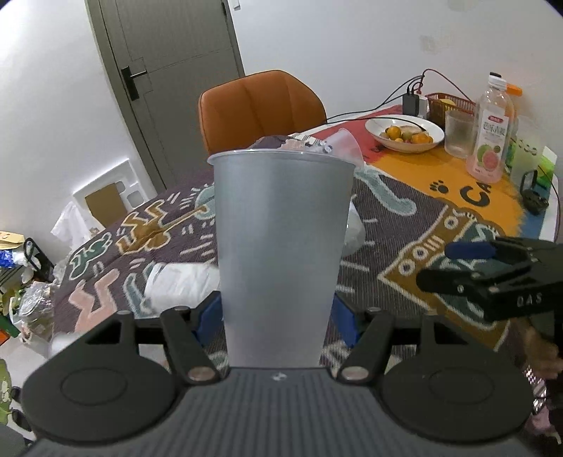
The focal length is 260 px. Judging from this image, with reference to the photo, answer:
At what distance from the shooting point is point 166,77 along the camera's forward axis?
1.336 m

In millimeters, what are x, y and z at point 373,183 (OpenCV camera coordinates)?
(163, -89, 425)

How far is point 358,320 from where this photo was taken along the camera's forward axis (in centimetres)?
10.2

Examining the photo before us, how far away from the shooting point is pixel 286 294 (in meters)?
0.116

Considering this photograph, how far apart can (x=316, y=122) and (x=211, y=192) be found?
586 mm

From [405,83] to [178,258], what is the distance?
94.6cm

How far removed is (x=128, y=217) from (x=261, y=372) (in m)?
0.573

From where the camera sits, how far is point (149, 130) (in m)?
1.457

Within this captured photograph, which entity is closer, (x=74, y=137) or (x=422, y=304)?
(x=422, y=304)

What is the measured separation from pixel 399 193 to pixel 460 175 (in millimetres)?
204

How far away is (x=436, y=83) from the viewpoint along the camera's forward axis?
2.186 feet

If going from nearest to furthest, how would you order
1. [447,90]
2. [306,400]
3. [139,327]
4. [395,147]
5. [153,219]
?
[306,400], [139,327], [153,219], [395,147], [447,90]

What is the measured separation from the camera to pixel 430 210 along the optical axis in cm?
35.8

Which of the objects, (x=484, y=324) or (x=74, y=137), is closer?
(x=484, y=324)

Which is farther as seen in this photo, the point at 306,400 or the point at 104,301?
the point at 104,301

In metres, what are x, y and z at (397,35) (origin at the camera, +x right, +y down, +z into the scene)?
(0.427, -0.716, 0.661)

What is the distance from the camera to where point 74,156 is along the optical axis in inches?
47.94

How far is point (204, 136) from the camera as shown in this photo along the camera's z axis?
737mm

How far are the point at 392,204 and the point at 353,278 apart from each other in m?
0.159

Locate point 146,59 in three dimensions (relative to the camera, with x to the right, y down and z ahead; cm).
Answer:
(-81.5, -108.5, 119.4)

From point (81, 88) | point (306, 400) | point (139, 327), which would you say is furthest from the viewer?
point (81, 88)

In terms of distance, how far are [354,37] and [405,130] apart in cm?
59.4

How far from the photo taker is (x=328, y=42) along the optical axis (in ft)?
3.043
